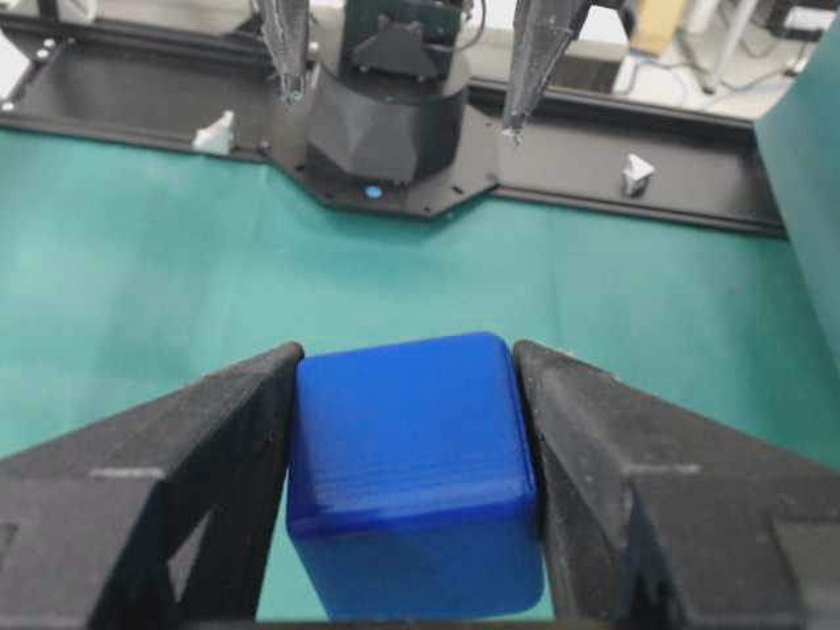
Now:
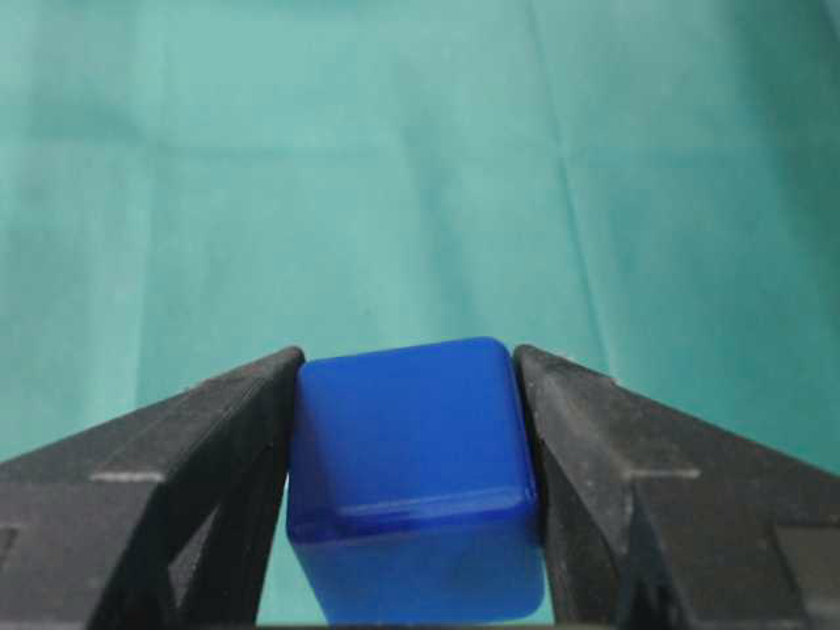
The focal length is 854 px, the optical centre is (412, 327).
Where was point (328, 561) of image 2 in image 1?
moved
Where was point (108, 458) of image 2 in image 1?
on the gripper
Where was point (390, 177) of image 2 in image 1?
hidden
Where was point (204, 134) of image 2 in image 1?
hidden
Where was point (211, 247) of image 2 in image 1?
hidden
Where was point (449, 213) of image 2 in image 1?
hidden
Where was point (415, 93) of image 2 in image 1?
hidden
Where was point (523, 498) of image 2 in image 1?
moved
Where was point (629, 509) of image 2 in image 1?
on the gripper
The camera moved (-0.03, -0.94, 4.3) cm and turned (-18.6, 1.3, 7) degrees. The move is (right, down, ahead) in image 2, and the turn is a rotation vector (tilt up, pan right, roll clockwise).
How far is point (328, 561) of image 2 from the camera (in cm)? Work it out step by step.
In image 1: it moved, so can't triangulate
Depth by eye ≈ 12.7 cm
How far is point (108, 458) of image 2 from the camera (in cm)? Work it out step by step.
In image 1: it moves with the camera, so can't triangulate
Depth by eye ≈ 9.3 cm
